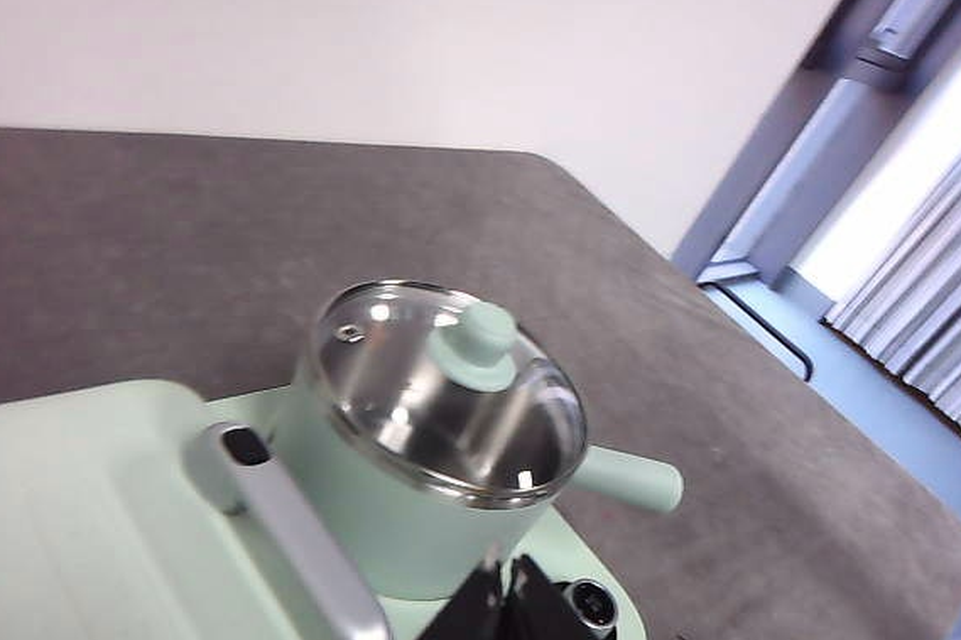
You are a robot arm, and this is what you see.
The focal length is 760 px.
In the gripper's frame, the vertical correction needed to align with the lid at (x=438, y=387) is 5.8 centimeters down.
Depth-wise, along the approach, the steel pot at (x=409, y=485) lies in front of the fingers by 20.5 centimeters.
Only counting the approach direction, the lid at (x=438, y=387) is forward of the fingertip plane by 25.4 centimeters.
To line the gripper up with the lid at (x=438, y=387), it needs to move 3.5 centimeters left.
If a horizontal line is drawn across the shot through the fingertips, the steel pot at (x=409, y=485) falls above it.
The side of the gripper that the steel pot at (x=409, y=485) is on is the left.
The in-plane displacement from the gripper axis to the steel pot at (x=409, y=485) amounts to 4.5 centimeters left and 8.7 centimeters down.
